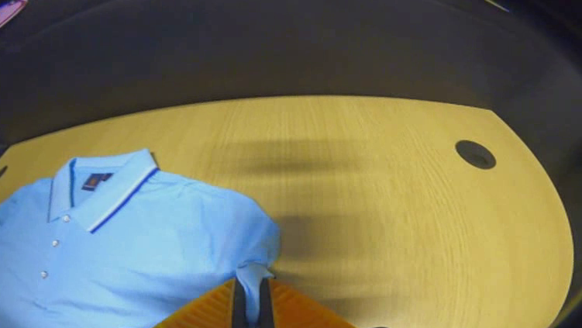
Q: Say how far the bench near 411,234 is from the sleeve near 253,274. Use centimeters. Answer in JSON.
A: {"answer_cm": 14.4}
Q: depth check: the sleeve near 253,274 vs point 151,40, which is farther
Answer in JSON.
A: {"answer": "point 151,40"}
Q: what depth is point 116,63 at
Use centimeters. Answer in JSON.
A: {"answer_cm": 25.1}
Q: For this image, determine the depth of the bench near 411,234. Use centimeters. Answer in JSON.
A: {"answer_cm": 19.5}
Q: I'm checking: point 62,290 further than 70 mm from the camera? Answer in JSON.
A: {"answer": true}
